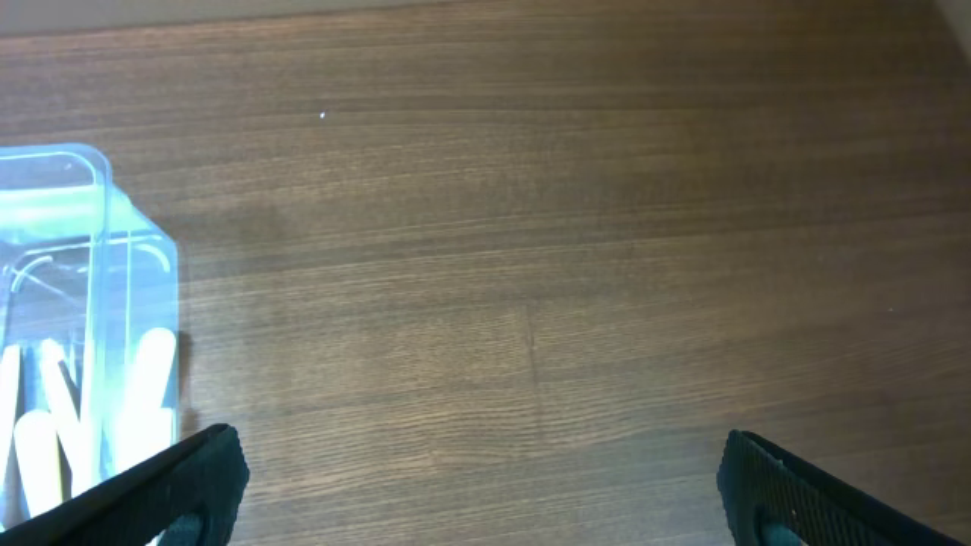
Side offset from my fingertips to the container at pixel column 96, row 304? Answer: That's 190 mm left.
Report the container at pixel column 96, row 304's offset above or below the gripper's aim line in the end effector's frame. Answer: Go 43 mm down.
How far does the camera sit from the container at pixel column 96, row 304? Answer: 240 mm from the camera.
